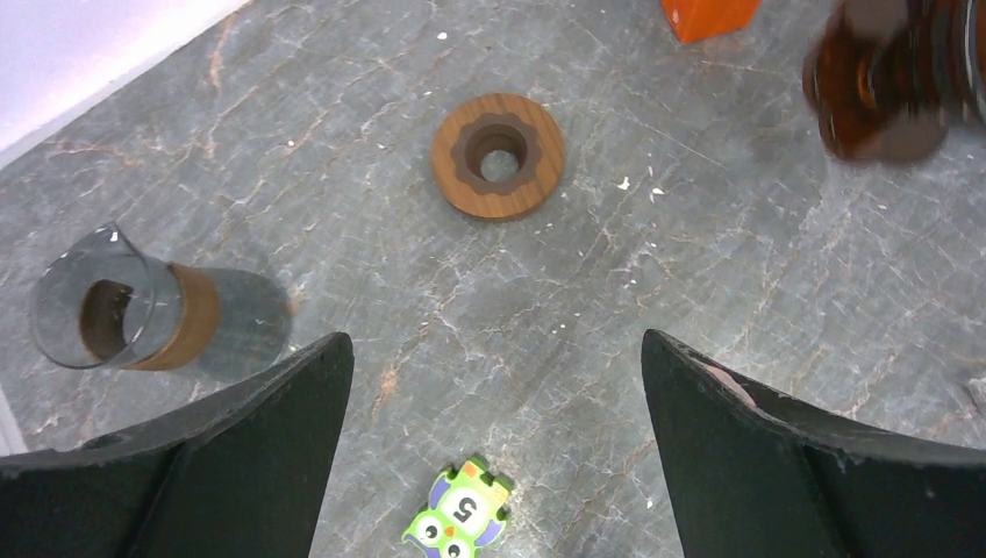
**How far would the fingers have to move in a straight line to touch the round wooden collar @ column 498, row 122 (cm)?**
26.4 cm

